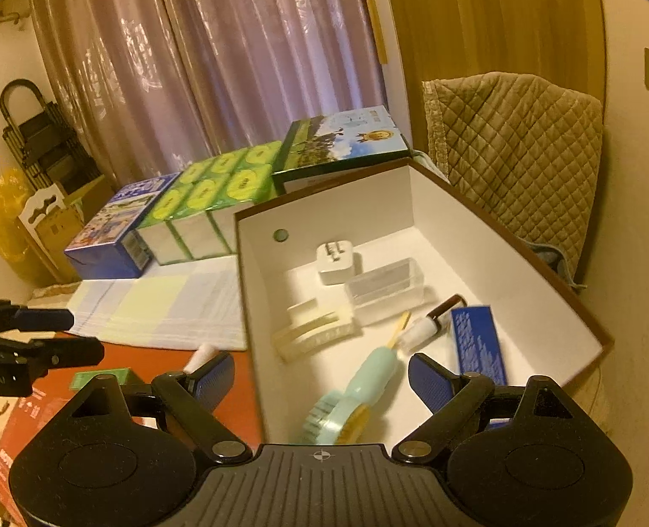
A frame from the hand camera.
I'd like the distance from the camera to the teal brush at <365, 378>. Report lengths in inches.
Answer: 11 inches
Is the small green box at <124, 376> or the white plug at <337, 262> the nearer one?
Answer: the small green box
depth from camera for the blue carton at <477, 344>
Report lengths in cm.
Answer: 23 centimetres
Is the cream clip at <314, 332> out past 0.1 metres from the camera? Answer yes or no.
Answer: yes
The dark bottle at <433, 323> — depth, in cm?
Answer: 31 centimetres
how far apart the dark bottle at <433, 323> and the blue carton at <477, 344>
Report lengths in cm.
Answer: 8 centimetres
